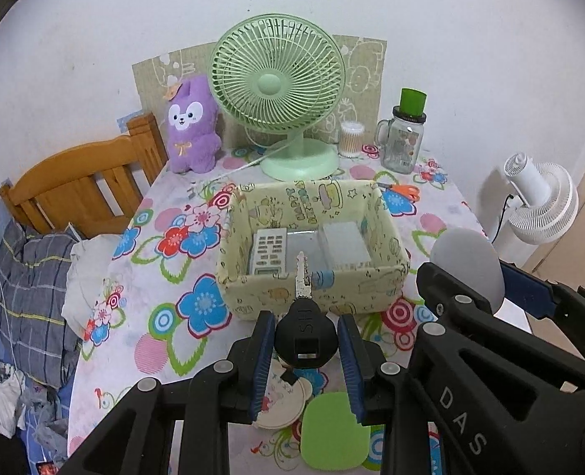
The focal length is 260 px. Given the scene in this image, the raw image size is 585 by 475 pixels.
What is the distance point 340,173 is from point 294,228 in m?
0.205

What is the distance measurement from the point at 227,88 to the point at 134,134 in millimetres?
359

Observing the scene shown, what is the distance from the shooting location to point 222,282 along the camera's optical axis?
23.2cm

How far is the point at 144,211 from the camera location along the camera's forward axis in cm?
47.3

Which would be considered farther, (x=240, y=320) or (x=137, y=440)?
(x=240, y=320)

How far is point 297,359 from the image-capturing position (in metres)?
0.111

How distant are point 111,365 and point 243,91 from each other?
1.462 ft

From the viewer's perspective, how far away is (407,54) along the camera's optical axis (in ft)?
1.434

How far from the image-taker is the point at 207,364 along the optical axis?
26.8 centimetres

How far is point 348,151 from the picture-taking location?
0.559 metres

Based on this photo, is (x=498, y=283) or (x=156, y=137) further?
(x=156, y=137)

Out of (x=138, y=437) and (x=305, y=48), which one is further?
(x=305, y=48)

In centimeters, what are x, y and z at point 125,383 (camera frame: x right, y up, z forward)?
(-22.5, -18.7, 24.3)

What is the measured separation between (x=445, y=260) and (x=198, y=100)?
0.556 metres

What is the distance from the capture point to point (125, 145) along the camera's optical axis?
0.547 metres

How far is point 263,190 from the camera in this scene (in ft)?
1.110

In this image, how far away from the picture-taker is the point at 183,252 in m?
0.392

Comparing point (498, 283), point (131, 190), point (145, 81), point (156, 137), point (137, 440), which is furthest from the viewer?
point (131, 190)

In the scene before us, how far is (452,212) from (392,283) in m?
0.298

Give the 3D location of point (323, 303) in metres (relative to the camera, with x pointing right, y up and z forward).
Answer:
(0.033, -0.072, 0.269)

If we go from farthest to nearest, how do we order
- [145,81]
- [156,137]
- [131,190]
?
[131,190], [156,137], [145,81]

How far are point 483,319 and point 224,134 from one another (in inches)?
25.83

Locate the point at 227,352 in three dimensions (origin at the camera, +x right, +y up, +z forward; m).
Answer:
(-0.080, -0.137, 0.279)
